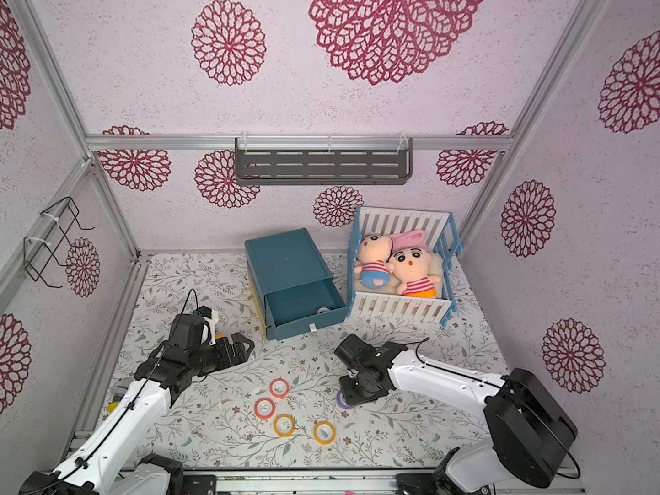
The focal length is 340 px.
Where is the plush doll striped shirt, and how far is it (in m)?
(410, 266), 1.006 m
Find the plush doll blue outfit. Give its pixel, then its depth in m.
(375, 251), 1.048 m
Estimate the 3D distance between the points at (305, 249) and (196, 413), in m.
0.52
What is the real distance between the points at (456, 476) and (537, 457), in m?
0.25
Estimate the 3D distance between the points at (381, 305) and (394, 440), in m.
0.37
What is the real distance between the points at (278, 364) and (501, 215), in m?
0.82
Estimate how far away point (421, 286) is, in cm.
100.6
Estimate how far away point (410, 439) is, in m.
0.83
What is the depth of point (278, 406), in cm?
89.2
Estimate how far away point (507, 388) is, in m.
0.48
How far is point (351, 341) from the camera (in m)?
0.72
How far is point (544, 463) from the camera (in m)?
0.43
